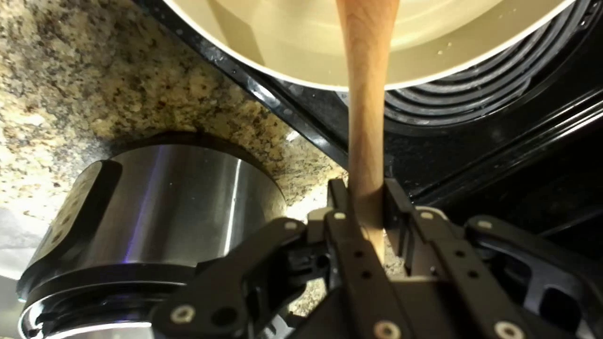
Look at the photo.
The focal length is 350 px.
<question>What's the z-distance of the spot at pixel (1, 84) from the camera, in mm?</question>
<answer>That's 338 millimetres.</answer>
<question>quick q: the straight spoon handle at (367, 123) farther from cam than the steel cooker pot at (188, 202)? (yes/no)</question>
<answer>No.</answer>
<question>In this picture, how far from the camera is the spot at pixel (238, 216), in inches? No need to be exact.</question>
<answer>13 inches or so.</answer>
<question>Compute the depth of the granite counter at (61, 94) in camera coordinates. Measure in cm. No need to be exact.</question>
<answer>Estimated at 35 centimetres.</answer>
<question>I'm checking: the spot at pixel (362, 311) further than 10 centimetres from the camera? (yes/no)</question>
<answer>No.</answer>
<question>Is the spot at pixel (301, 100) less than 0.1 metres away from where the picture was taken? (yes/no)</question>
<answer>No.</answer>
